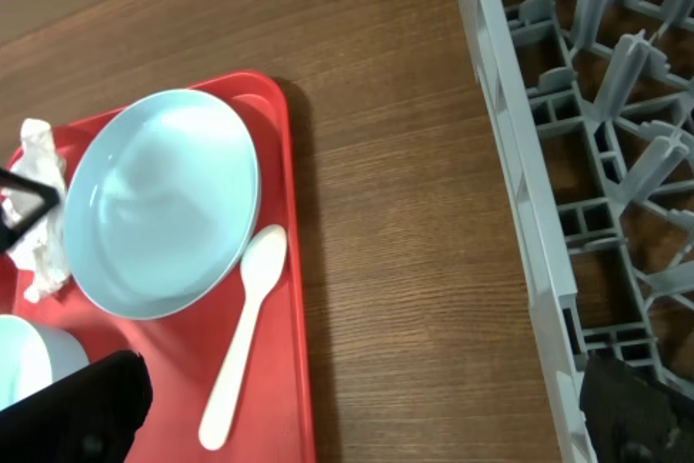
Question: Would turning the camera right reduce the error in centring the rack located at (653, 163)?
Answer: yes

Question: To set a cup down right next to the rack located at (653, 163), which side of the image should it go on, left or right?
Answer: right

